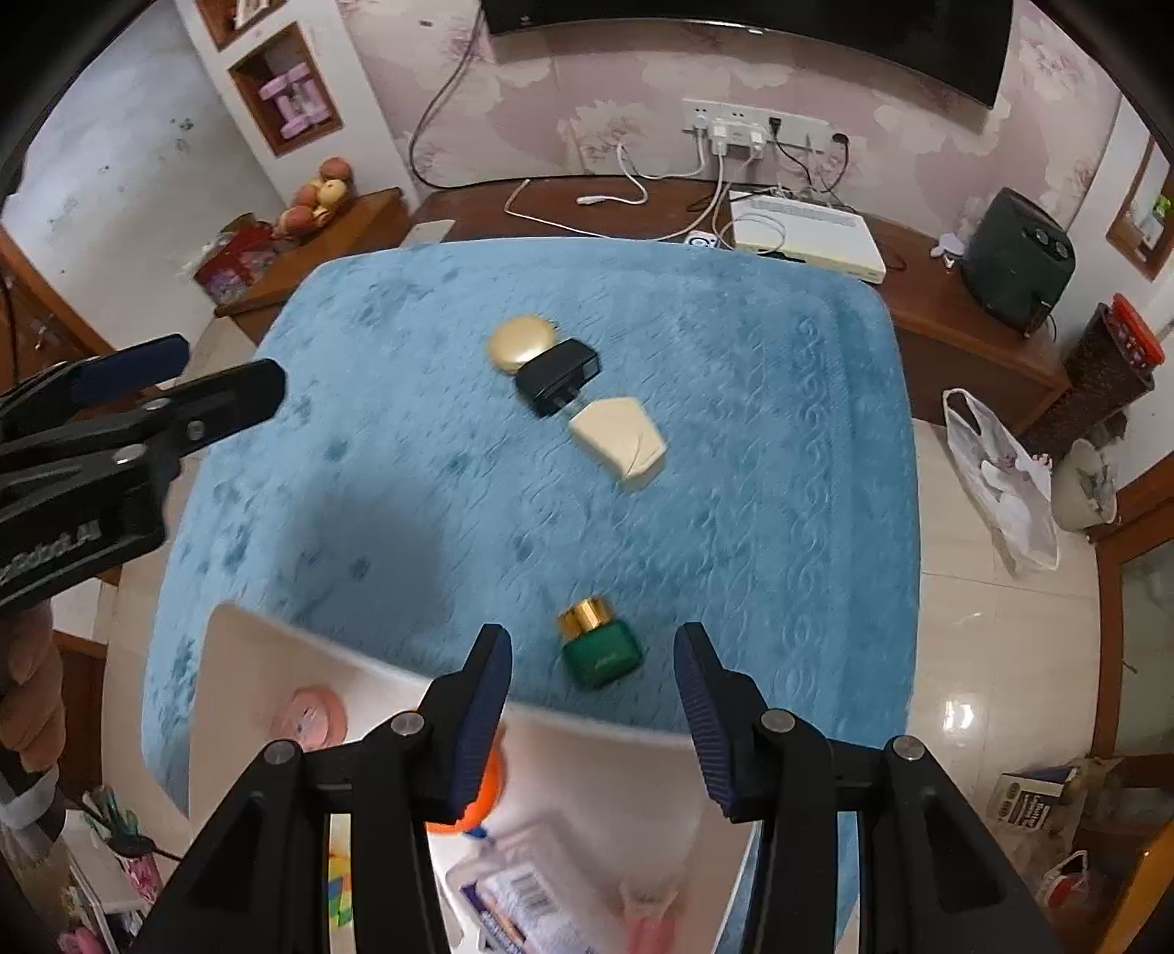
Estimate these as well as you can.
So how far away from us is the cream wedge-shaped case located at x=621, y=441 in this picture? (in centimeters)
27.0
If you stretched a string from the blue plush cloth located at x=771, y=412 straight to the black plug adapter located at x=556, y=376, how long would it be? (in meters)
0.149
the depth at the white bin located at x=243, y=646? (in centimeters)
22.3
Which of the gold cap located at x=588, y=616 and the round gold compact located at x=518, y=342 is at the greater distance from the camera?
round gold compact
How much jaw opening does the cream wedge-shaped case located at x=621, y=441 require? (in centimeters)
4.0
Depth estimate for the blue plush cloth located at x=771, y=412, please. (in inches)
11.4
